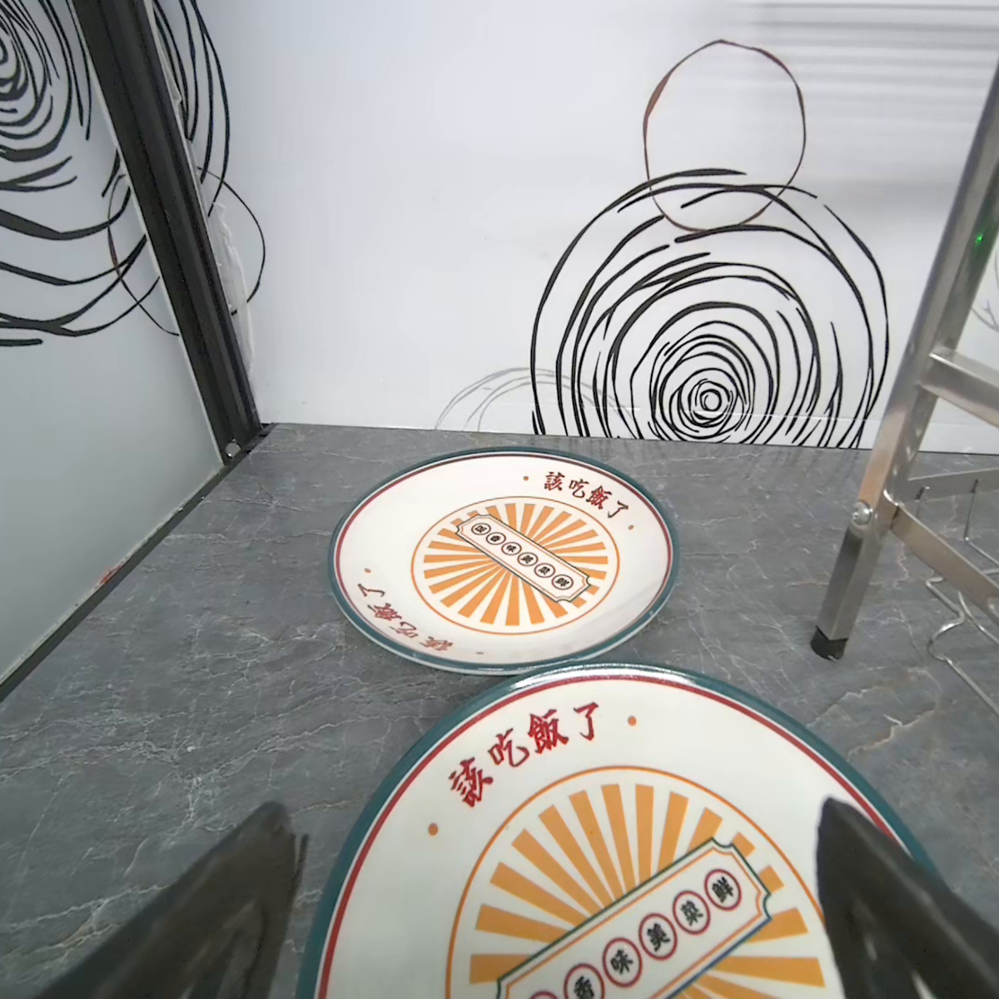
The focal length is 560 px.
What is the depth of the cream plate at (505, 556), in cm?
30.9
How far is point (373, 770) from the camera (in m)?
0.233
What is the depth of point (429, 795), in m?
0.207
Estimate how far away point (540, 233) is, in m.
0.458
